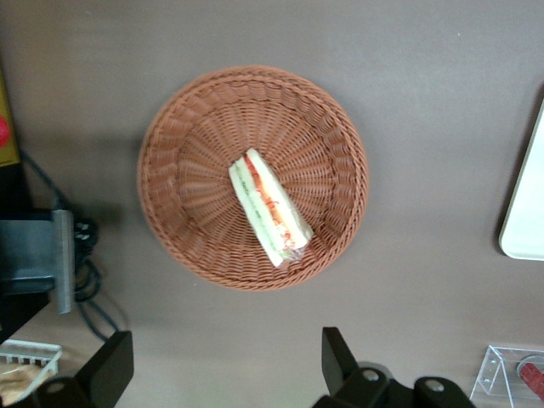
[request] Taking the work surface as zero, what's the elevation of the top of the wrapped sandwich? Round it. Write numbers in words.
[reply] Thirteen centimetres
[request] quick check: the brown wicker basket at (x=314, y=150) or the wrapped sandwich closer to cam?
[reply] The wrapped sandwich
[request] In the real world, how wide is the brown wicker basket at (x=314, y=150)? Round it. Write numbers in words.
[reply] Twenty-nine centimetres
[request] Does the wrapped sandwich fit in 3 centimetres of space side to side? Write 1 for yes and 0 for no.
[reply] 0
